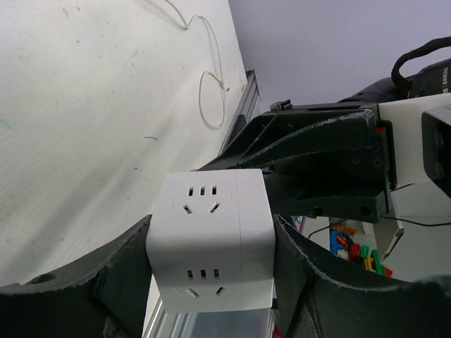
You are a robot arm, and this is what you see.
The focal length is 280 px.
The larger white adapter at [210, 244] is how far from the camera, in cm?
Looks like 12.0 cm.
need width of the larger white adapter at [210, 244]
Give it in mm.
54 mm, roughly.
